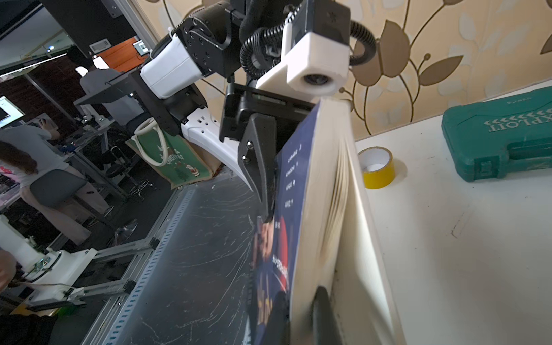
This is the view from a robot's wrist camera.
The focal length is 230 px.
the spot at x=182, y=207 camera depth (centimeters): 86.5
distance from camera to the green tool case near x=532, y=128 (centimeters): 37.6
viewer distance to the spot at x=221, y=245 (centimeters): 61.8
